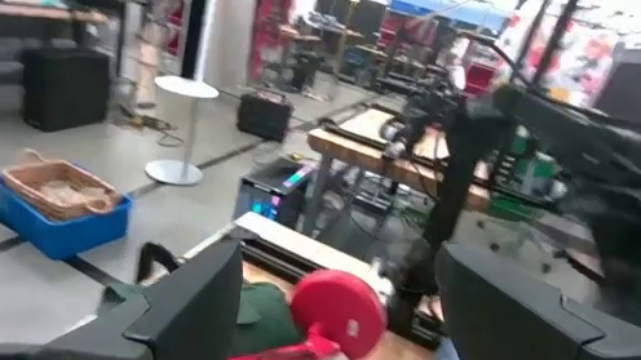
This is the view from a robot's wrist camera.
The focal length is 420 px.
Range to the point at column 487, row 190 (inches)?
Approximately 68.9 inches.
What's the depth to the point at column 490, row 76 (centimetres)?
Approximately 355.6 centimetres.
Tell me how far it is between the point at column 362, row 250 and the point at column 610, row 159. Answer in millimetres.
Approximately 1910 millimetres.
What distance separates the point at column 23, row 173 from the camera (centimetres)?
Approximately 204.5 centimetres.
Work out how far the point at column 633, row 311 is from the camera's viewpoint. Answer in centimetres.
Approximately 33.3 centimetres.
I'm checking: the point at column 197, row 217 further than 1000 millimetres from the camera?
Yes.
